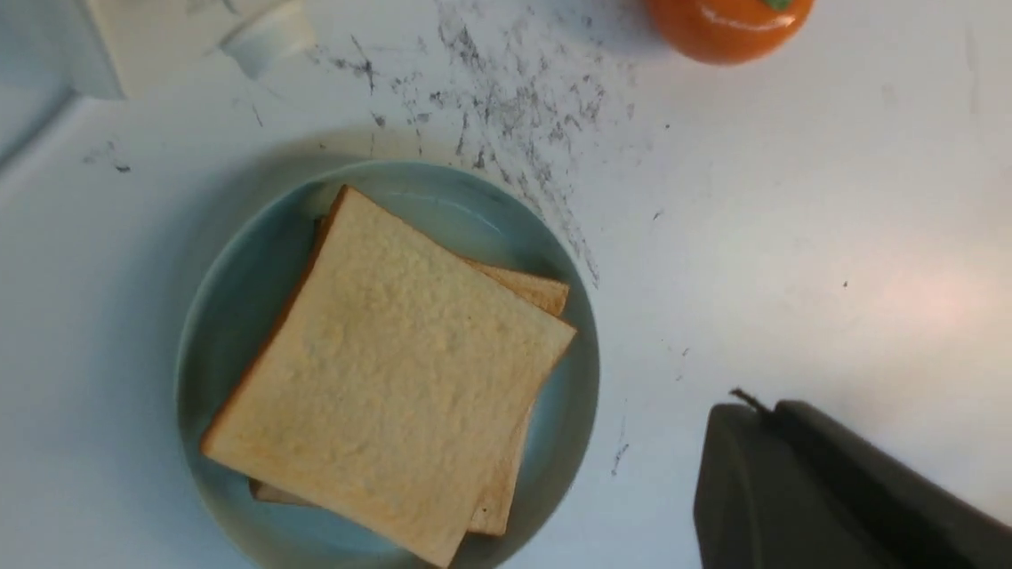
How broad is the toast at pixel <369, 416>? About 0.108 m.
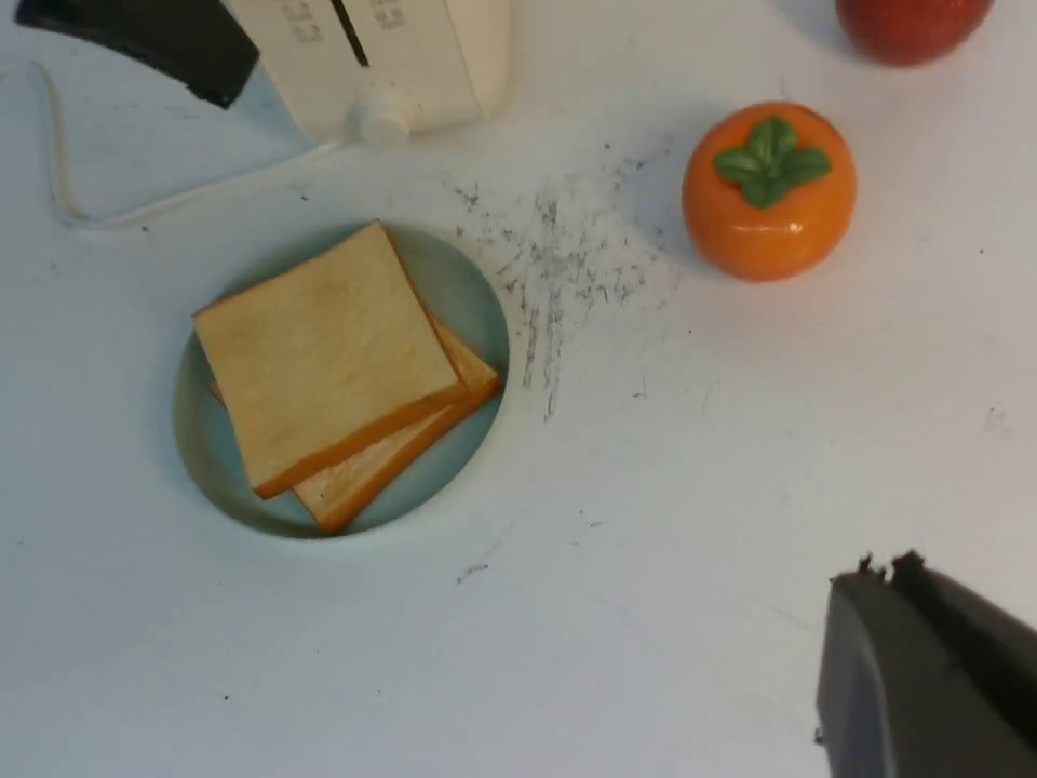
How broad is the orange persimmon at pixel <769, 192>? About 0.079 m.
